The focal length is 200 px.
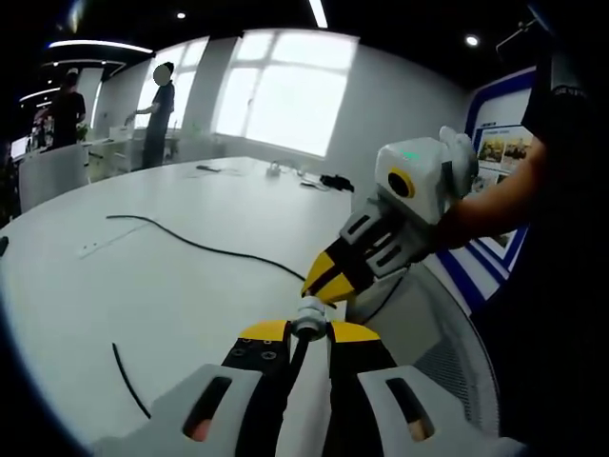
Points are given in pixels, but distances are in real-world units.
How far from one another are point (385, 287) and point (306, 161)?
222.7cm

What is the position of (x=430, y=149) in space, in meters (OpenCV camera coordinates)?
(0.093, -0.062, 0.124)

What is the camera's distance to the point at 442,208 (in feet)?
0.43

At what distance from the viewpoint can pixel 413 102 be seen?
173.8cm

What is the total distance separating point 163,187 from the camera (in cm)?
71.4

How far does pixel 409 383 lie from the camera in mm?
46

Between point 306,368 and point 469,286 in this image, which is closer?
point 306,368

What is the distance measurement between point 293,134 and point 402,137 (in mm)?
1327

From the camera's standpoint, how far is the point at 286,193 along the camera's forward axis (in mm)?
1068

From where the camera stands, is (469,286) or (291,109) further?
(291,109)

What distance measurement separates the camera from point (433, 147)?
0.411 feet

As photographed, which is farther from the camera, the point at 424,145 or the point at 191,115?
the point at 191,115

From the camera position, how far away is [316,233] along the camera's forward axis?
0.70 m

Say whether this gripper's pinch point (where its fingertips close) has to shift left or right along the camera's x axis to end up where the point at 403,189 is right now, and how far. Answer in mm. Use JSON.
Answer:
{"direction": "right", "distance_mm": 71}

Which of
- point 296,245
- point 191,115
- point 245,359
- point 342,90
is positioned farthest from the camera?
point 191,115

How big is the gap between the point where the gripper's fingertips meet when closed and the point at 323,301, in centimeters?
6.4

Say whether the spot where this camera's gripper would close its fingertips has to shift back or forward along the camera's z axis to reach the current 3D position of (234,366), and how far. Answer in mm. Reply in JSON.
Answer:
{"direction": "back", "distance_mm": 54}

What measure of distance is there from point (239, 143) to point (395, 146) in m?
2.82

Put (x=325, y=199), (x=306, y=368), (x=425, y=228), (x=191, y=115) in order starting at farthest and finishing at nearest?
(x=191, y=115)
(x=325, y=199)
(x=306, y=368)
(x=425, y=228)

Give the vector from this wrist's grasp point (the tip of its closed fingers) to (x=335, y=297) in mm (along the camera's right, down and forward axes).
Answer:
(21, 2, 60)

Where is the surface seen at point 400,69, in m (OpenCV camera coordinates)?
(1.083, -1.896, 1.619)

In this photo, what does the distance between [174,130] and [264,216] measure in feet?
11.11

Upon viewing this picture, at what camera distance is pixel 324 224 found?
2.641 ft

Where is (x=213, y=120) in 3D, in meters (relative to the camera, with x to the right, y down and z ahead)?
(-1.417, -1.655, 2.452)

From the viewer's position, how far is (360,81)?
5.989 feet

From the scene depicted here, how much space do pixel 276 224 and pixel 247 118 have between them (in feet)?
7.81

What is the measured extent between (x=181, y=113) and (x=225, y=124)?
1.06 metres
